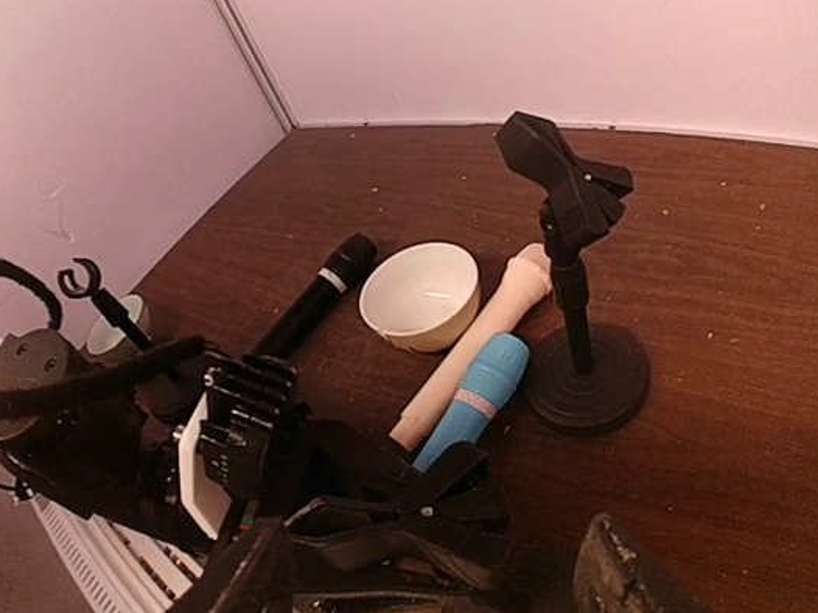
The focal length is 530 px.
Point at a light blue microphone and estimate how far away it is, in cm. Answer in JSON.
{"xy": [490, 381], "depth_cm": 41.1}
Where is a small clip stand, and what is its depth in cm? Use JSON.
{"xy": [588, 378], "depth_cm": 40.7}
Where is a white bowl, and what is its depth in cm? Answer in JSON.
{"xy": [419, 301], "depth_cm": 54.0}
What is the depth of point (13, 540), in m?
0.482
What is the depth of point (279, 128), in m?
1.110
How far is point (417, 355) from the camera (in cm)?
51.7
